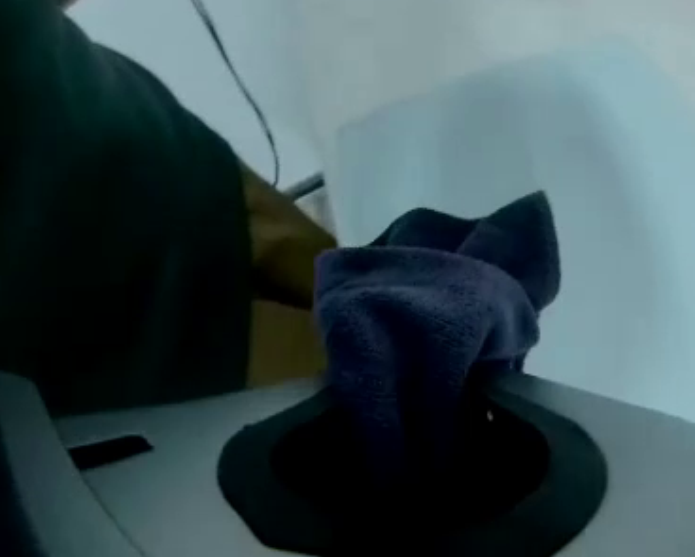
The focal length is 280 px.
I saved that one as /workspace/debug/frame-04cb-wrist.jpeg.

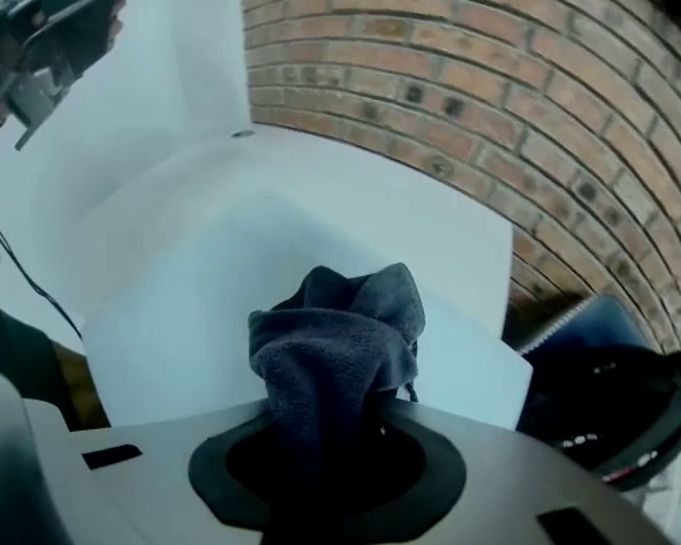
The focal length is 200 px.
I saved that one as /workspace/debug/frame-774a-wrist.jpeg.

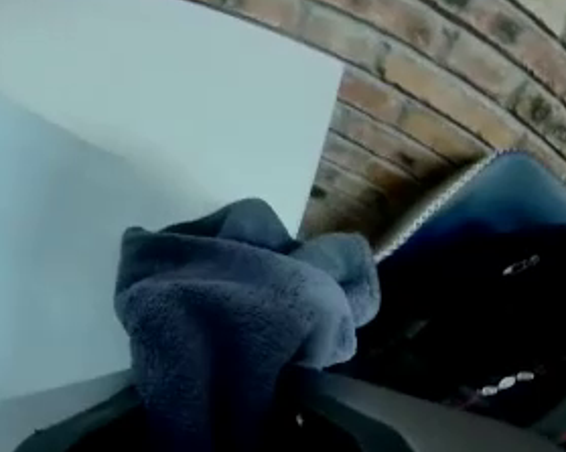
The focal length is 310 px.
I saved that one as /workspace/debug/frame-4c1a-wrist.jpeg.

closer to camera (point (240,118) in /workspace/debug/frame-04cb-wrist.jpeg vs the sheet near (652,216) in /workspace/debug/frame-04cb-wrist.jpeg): the sheet near (652,216) in /workspace/debug/frame-04cb-wrist.jpeg
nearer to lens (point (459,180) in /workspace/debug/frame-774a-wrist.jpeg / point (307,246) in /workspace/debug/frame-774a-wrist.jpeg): point (307,246) in /workspace/debug/frame-774a-wrist.jpeg
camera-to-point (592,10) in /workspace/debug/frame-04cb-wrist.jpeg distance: 16 centimeters
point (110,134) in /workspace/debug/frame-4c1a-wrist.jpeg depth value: 21 centimeters
